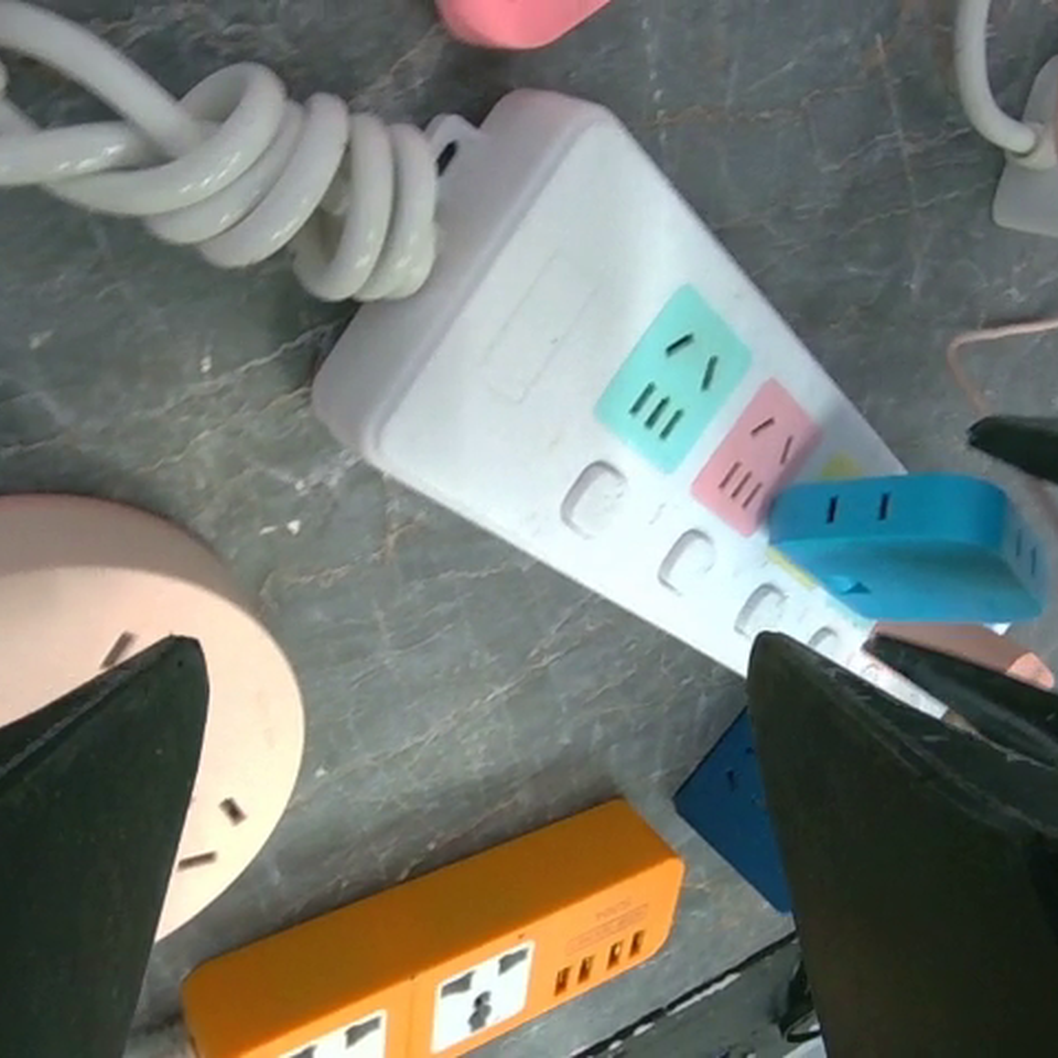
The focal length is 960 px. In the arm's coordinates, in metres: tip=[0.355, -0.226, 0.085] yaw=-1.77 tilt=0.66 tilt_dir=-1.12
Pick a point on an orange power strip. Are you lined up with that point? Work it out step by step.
Orange power strip: at (402, 979)
Going straight down, the gripper lands at: (289, 474)
Gap right in the image: about 0.007 m
Gap up in the image: about -0.146 m
Image right, in the arm's axes = (cos(yaw), sin(yaw)) = (cos(-1.77), sin(-1.77)) = (-0.198, -0.980)
Image up, in the arm's axes = (-sin(yaw), cos(yaw)) = (0.980, -0.198)
Move = gap right * image right + gap up * image up = 0.007 * (-0.198, -0.980) + (-0.146) * (0.980, -0.198) = (-0.144, 0.022) m
Goal = tip + move = (0.355, -0.226) + (-0.144, 0.022) = (0.211, -0.204) m
Distance to move = sqrt((-0.144)^2 + 0.022^2) = 0.146 m
Lined up (within 0.02 m)? 0.146 >= 0.02, so no
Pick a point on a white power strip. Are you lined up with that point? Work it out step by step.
White power strip: at (583, 391)
Going straight down, the gripper lands at: (289, 474)
Gap right in the image: about 0.053 m
Gap up in the image: about 0.019 m
Image right, in the arm's axes = (cos(yaw), sin(yaw)) = (cos(-1.77), sin(-1.77)) = (-0.198, -0.980)
Image up, in the arm's axes = (-sin(yaw), cos(yaw)) = (0.980, -0.198)
Move = gap right * image right + gap up * image up = 0.053 * (-0.198, -0.980) + 0.019 * (0.980, -0.198) = (0.008, -0.056) m
Goal = tip + move = (0.355, -0.226) + (0.008, -0.056) = (0.363, -0.282) m
Distance to move = sqrt(0.008^2 + (-0.056)^2) = 0.057 m
Lined up (within 0.02 m)? 0.057 >= 0.02, so no
